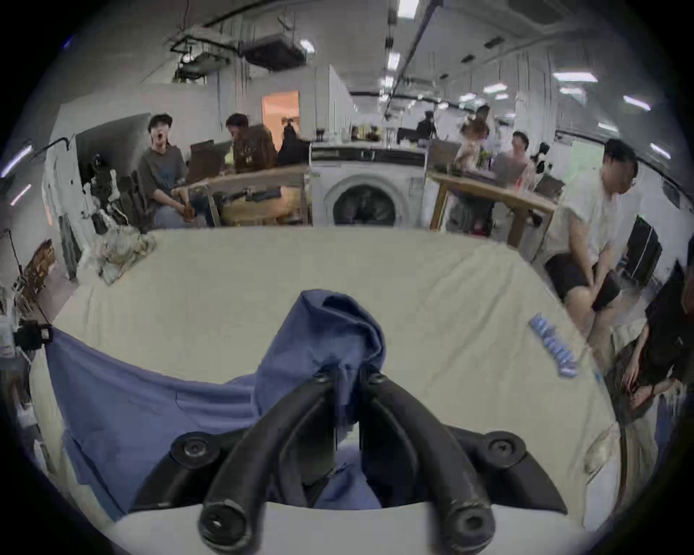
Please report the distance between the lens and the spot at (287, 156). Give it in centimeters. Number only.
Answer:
98.0
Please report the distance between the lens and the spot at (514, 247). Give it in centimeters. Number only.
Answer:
170.0
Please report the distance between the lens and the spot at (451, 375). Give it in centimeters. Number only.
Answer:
28.5
